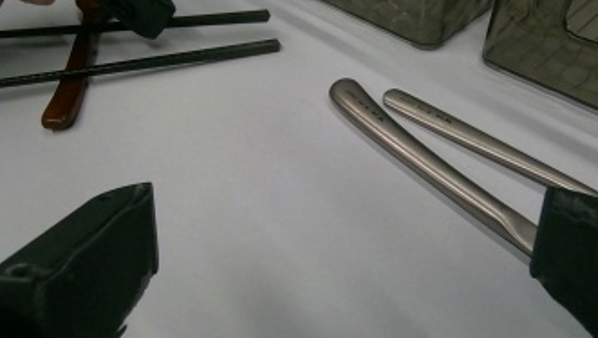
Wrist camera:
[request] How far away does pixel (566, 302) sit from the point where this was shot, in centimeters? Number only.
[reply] 8.2
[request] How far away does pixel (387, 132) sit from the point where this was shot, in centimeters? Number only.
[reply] 18.1
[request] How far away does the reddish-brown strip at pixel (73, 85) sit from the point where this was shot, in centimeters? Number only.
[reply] 23.0
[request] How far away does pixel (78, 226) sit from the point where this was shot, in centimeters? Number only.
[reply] 6.6
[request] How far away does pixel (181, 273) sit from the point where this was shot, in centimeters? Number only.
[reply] 15.4
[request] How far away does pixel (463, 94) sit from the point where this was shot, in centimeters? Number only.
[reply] 19.4
